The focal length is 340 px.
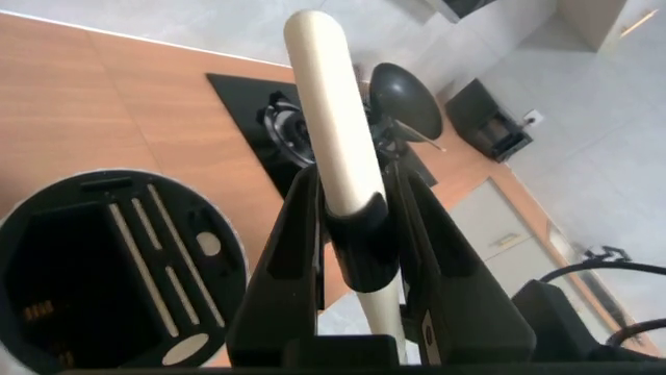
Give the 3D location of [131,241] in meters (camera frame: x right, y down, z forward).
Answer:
(-0.122, 0.030, 0.204)

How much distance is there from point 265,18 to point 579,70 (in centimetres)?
164.3

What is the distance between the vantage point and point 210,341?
0.682 feet

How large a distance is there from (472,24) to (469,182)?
1.976ft

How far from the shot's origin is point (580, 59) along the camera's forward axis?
1.63 meters

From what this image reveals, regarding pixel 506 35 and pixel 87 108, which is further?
pixel 506 35

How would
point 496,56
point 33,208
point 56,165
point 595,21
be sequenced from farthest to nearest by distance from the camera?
1. point 496,56
2. point 595,21
3. point 56,165
4. point 33,208

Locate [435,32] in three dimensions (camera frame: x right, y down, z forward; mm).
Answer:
(351, -550, 1172)

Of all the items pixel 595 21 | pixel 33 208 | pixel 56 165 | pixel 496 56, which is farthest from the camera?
pixel 496 56

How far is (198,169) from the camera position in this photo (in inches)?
20.81

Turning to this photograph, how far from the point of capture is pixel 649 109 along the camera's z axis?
1.54m

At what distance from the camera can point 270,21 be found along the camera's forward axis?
0.73 meters

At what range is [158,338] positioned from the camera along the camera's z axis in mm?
189

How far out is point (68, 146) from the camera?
1.419ft

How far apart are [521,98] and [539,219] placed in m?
0.64

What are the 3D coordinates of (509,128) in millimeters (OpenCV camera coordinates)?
(848, -304, 1638)

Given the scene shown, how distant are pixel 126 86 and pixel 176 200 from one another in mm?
411

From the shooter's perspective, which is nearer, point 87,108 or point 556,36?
point 87,108

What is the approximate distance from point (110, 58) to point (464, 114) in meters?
1.50

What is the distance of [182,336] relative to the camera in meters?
0.20

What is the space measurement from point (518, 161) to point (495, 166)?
187 millimetres

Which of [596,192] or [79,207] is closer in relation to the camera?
[79,207]

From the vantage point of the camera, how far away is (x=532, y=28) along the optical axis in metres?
1.64
